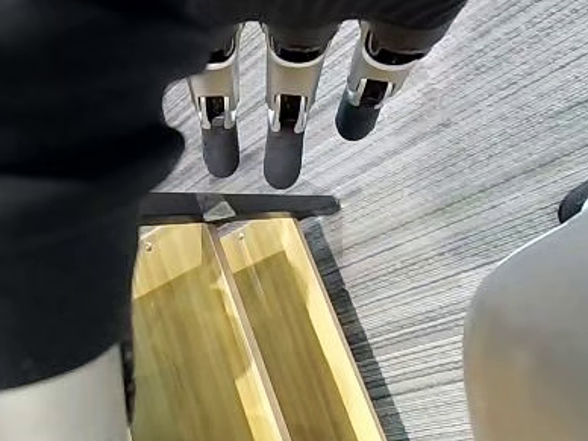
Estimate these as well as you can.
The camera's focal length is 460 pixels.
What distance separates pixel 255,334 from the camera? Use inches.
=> 22.2 in
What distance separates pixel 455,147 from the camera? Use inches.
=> 22.6 in
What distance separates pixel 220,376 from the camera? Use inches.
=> 17.2 in
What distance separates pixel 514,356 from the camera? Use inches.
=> 5.4 in
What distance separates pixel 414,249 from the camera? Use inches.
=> 24.0 in
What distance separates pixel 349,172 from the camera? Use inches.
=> 25.5 in
